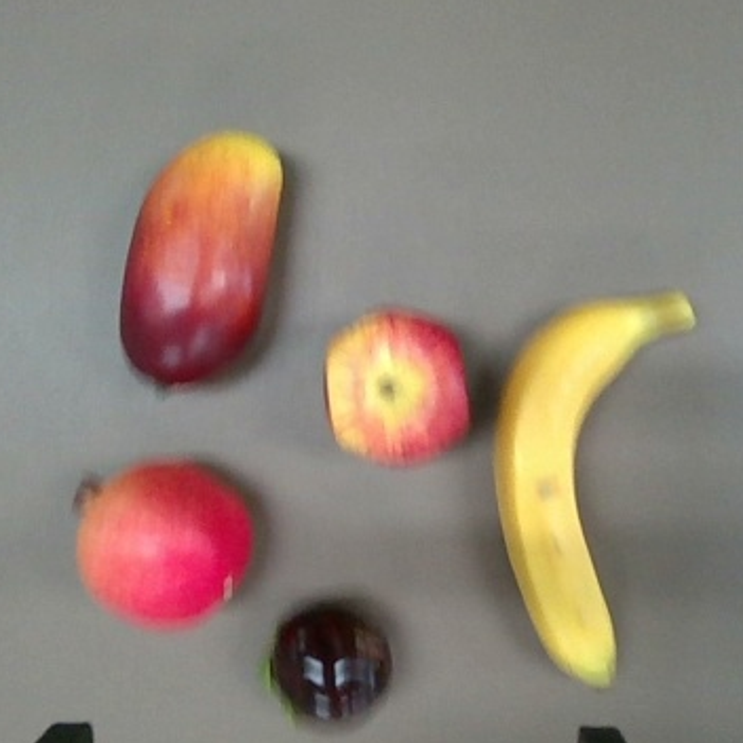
What's the grasp width for the apple at (395, 387) in meters? Answer in JSON.

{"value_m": 0.06}

depth of the banana
I need it in meters. Answer in JSON.

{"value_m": 0.38}

